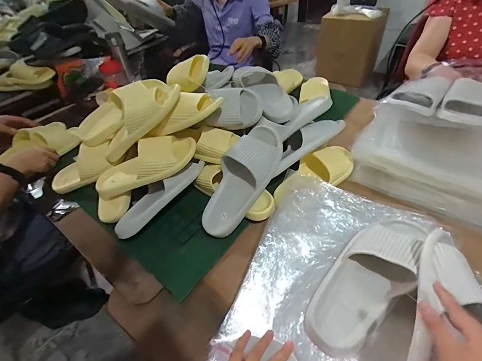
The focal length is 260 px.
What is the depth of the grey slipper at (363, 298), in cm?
43.7
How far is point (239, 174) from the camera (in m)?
0.541
